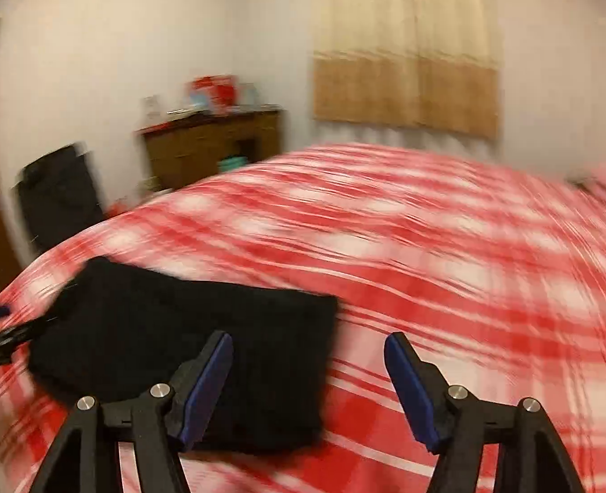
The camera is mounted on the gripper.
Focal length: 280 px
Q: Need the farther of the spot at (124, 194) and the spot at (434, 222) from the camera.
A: Comparing how far the spot at (124, 194) and the spot at (434, 222) are from the camera, the farther is the spot at (124, 194).
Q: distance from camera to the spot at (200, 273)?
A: The distance between the lens and the spot at (200, 273) is 0.33 meters.
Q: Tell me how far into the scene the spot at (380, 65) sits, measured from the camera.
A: The depth of the spot at (380, 65) is 1.72 meters.
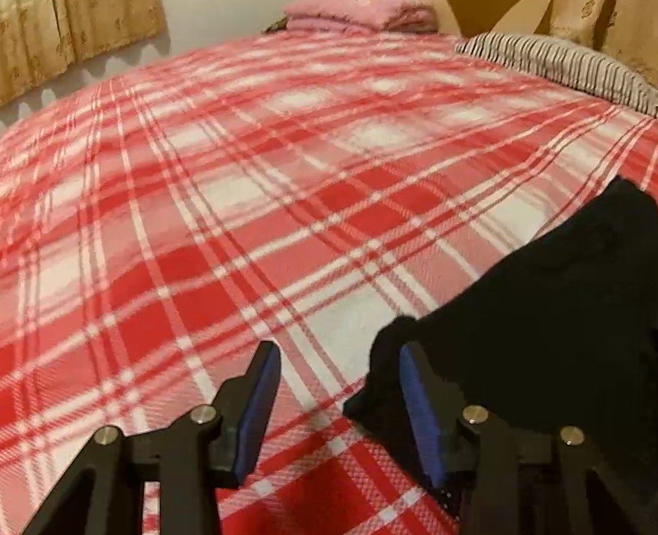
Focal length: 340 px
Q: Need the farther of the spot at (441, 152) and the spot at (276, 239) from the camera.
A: Comparing how far the spot at (441, 152) and the spot at (276, 239) are from the camera, the farther is the spot at (441, 152).
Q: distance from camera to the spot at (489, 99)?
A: The distance between the lens and the spot at (489, 99) is 0.46 meters.
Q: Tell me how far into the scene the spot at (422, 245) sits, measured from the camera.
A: The depth of the spot at (422, 245) is 0.22 meters.
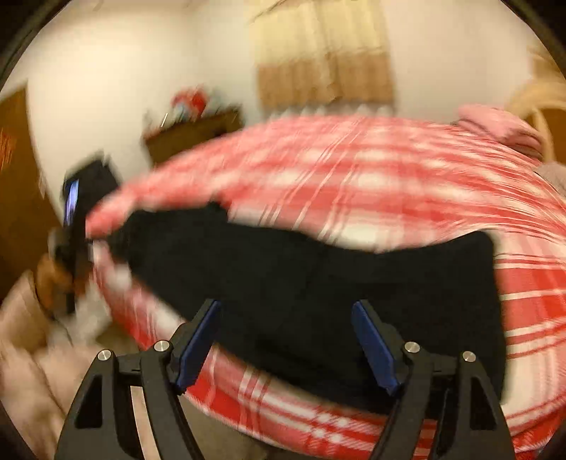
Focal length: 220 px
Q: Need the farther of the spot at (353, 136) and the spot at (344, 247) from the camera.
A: Comparing how far the spot at (353, 136) and the spot at (344, 247) are from the camera, the farther is the spot at (353, 136).
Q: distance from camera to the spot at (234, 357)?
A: The distance between the lens and the spot at (234, 357) is 0.17 meters.
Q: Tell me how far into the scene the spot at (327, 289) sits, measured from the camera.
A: The depth of the spot at (327, 289) is 0.19 meters.
